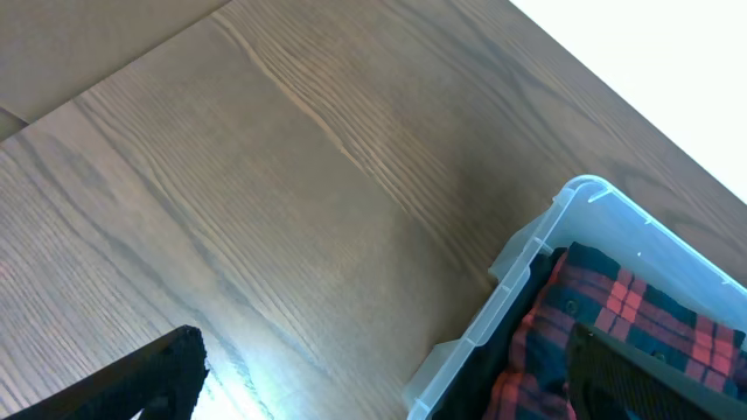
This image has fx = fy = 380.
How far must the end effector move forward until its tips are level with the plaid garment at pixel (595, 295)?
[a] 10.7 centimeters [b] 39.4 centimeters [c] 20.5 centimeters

[c]

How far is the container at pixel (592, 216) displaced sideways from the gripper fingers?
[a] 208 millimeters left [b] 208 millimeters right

[b]

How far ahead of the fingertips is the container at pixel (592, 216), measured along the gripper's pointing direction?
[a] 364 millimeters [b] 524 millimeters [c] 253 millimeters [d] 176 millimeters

[c]

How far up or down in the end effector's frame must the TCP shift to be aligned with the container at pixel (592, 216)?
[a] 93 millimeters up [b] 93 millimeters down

[b]

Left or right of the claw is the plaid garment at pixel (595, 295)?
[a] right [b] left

[a]

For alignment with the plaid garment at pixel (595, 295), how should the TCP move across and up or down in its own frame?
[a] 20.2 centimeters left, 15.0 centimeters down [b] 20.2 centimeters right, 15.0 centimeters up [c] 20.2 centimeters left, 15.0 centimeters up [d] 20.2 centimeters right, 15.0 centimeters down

[d]

